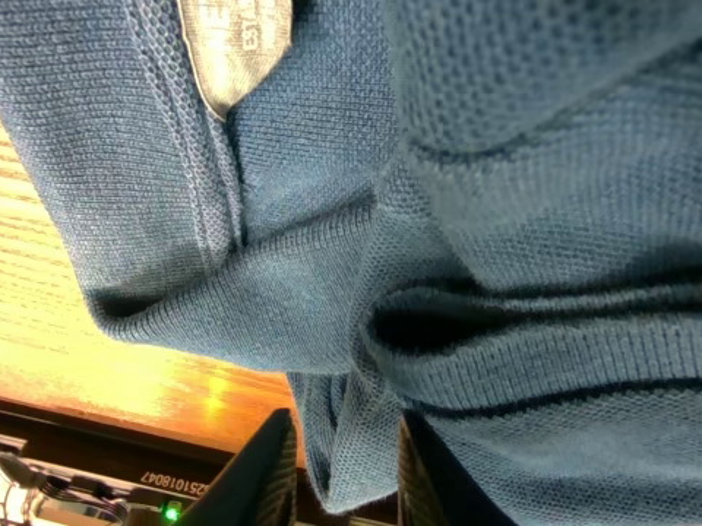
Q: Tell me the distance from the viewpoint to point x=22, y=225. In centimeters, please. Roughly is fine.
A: 12 cm
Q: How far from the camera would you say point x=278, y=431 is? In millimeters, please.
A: 81 mm
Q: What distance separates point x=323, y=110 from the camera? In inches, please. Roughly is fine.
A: 3 in
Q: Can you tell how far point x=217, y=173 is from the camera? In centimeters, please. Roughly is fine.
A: 8 cm
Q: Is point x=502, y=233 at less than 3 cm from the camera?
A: No
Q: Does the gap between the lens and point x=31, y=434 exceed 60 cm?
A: No
